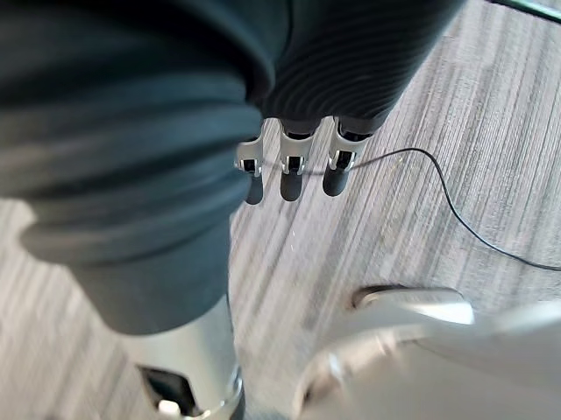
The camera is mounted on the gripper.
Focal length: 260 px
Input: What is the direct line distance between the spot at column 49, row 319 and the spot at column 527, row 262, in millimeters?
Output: The distance is about 1193 mm.
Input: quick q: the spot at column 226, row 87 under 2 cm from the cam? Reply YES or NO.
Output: NO
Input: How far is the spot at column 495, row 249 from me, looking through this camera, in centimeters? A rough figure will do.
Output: The camera is 50 cm from the spot at column 495, row 249.
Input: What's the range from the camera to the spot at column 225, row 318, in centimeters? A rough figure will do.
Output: Estimated at 8 cm.
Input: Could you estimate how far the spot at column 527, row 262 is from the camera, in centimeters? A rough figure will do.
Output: It's 49 cm away.
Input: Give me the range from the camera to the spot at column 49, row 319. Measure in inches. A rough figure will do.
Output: I'd estimate 31 in.
